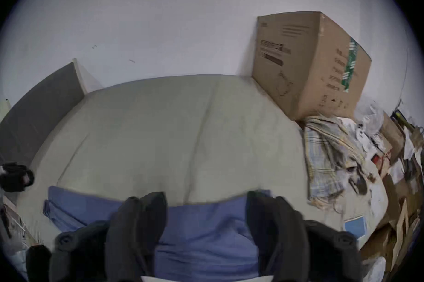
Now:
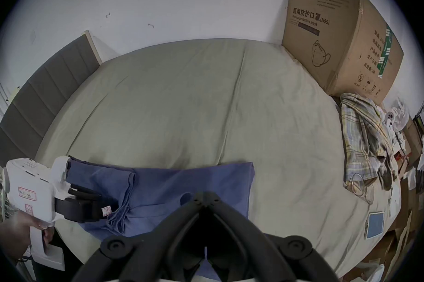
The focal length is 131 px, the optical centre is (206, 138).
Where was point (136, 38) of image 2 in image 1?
[119, 71]
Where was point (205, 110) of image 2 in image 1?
[176, 149]
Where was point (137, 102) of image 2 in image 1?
[119, 139]
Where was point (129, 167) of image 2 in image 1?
[111, 200]
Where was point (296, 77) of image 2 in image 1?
[261, 109]
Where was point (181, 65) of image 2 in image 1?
[158, 105]
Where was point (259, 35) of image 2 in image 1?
[231, 69]
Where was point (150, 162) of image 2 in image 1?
[131, 193]
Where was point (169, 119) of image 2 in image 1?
[146, 156]
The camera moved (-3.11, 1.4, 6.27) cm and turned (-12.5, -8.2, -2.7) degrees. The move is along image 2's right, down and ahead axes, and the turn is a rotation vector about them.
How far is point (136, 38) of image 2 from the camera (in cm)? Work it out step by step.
In image 1: (119, 71)
Lens distortion: too large to triangulate
Depth by eye ≈ 69.7 cm
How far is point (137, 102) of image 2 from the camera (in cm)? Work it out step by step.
In image 1: (119, 139)
Lens distortion: too large to triangulate
Depth by eye ≈ 35.8 cm
